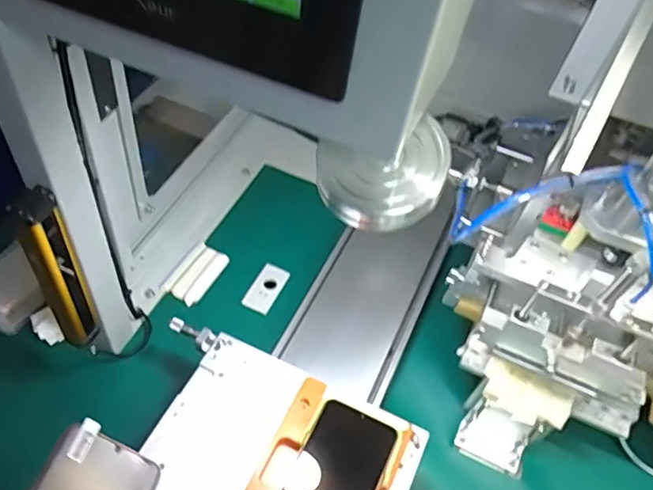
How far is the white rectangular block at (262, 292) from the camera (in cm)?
78.8
